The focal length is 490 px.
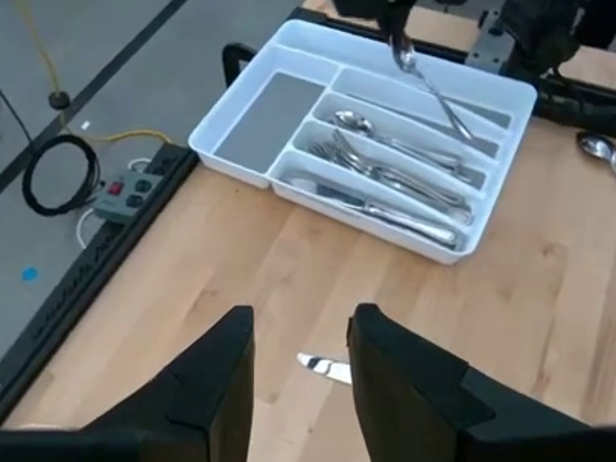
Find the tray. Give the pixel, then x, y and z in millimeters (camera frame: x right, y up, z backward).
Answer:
(241, 119), at (-102, 166, -735)

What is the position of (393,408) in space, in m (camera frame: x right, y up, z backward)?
(0.014, -0.029, -0.081)

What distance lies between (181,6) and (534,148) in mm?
2149

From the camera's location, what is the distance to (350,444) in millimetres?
497

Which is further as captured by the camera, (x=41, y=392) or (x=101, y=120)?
(x=101, y=120)

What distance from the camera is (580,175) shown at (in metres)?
0.687

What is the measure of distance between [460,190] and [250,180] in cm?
27.0

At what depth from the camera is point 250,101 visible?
0.750 meters

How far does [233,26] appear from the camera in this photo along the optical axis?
90.21 inches

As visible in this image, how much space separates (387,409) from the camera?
83 millimetres

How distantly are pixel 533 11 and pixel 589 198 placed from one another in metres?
0.243

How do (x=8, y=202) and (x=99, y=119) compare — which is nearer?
(x=8, y=202)

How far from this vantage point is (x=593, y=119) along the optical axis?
718 millimetres

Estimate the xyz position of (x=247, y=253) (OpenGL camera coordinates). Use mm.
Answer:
(-78, -28, -619)

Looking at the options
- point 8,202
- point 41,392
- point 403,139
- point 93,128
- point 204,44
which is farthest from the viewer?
point 204,44

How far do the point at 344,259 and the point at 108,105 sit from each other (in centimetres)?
174.4

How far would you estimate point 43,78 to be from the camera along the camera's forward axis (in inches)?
83.09

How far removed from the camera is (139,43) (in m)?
2.234
